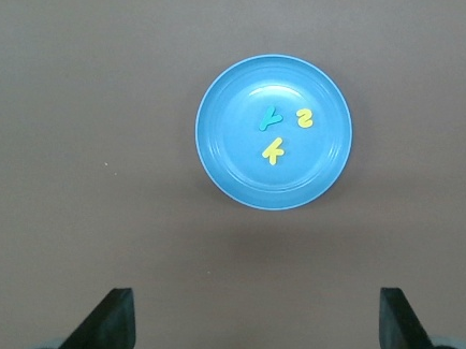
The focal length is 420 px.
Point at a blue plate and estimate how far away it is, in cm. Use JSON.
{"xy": [273, 121], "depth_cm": 53.8}
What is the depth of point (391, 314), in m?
0.13
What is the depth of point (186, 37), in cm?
53.5
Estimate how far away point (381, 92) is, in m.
0.54
